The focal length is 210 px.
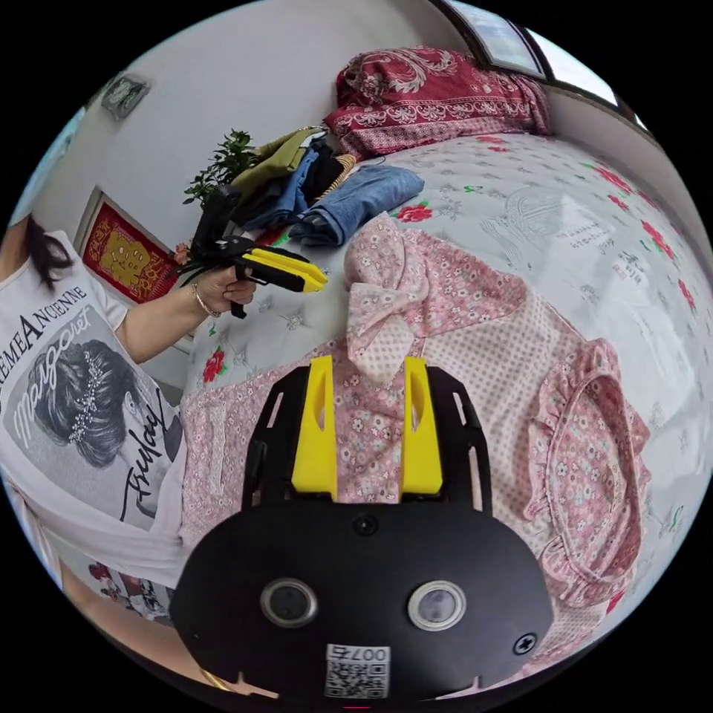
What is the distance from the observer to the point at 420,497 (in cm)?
5.7

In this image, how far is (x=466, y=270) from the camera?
218 millimetres

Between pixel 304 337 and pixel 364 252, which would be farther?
pixel 304 337

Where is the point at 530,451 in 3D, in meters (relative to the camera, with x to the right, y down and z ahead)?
(0.134, 0.067, 0.121)

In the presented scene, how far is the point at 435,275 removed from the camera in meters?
0.24

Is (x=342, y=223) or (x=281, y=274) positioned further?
(x=342, y=223)

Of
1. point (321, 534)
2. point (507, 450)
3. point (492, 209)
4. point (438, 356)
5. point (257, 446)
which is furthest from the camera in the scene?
point (492, 209)

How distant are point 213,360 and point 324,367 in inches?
15.78

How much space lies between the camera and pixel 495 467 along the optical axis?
0.13 meters

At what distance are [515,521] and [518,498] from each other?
0.02 m

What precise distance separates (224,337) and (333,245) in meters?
0.30

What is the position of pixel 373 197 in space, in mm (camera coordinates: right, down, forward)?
(26, -288, 290)

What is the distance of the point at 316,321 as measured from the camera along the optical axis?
0.29 metres

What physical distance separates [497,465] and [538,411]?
0.06m

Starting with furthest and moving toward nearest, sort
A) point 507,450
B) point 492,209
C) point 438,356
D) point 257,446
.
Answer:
1. point 492,209
2. point 438,356
3. point 507,450
4. point 257,446

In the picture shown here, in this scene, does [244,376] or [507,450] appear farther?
[244,376]

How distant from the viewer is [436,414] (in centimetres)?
8.0

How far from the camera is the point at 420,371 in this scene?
100mm

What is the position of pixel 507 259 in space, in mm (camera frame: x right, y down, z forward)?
(196, -139, 213)

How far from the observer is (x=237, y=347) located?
357 millimetres

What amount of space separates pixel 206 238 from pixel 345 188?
0.34 m

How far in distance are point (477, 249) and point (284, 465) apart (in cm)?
32.2

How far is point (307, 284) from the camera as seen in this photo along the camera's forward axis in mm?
219
